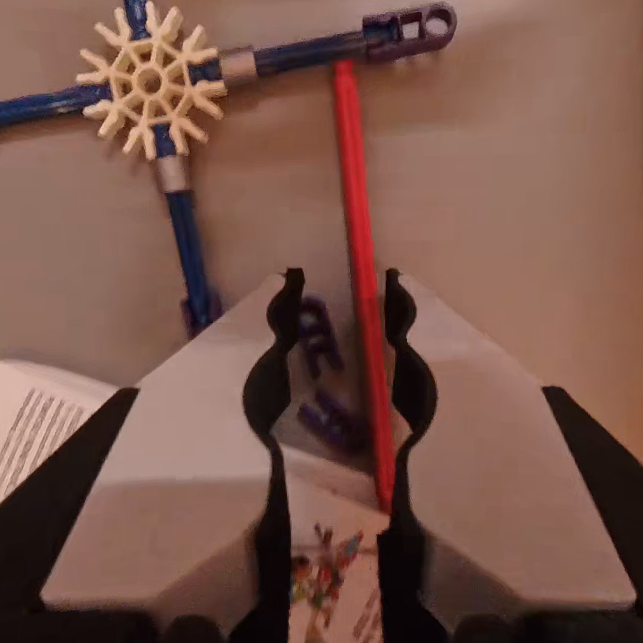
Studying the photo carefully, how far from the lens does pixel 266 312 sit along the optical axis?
114mm

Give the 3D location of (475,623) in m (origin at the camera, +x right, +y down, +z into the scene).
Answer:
(0.017, 0.032, 0.059)

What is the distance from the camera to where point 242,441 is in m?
0.083

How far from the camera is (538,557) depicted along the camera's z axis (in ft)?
0.216

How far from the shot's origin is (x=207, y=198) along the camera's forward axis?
0.162 meters

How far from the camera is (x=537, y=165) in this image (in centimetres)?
15.9

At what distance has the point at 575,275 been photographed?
164 millimetres

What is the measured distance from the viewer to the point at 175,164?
152 mm

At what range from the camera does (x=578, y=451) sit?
80 millimetres

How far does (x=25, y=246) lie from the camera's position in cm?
16.5
